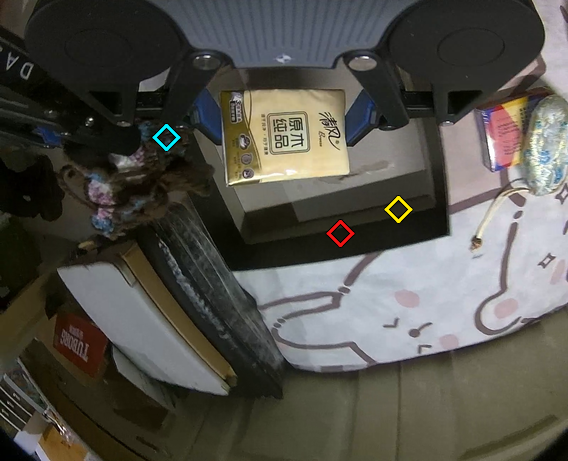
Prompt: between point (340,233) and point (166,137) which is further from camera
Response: point (340,233)

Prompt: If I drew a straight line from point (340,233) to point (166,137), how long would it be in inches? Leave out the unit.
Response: 6.5

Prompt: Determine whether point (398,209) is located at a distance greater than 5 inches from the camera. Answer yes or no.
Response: yes

